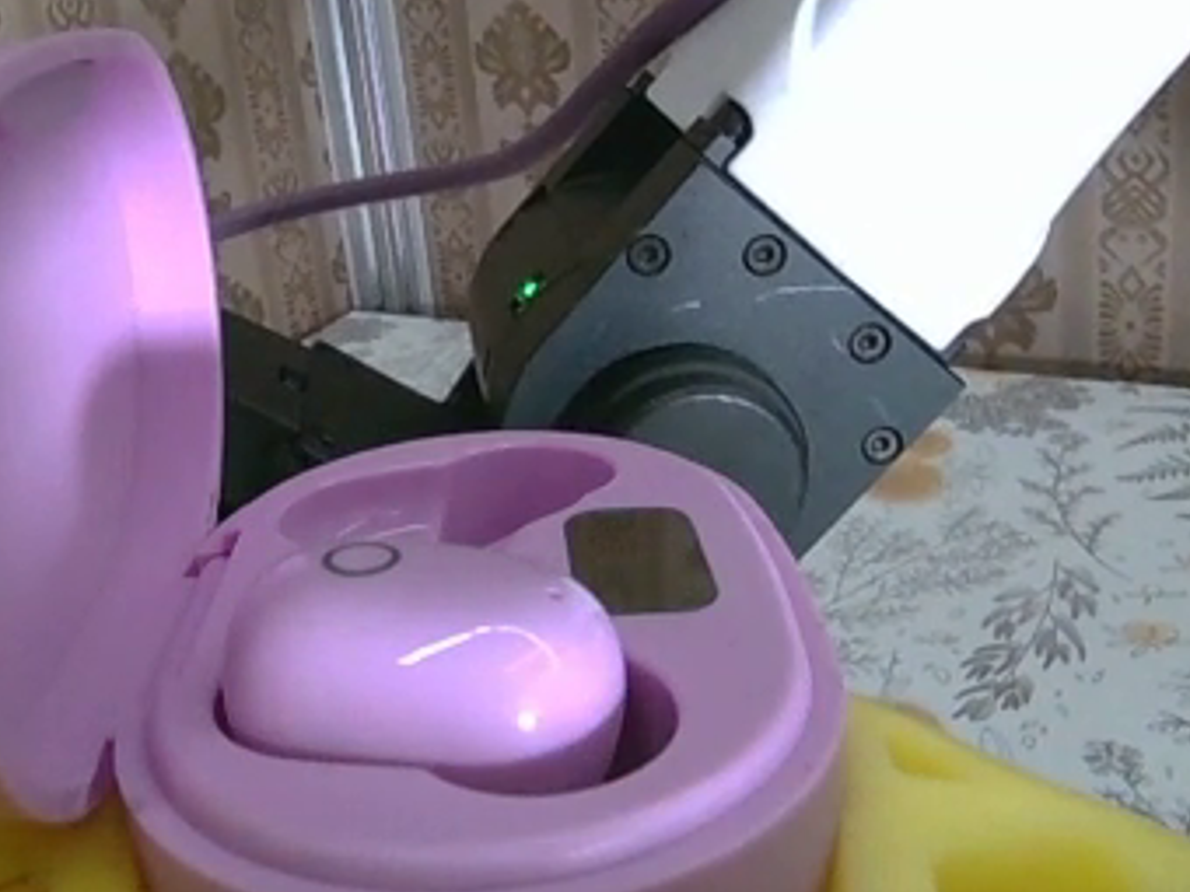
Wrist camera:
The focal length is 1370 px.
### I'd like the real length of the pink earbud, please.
0.021 m.

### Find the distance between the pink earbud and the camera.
0.066 m.

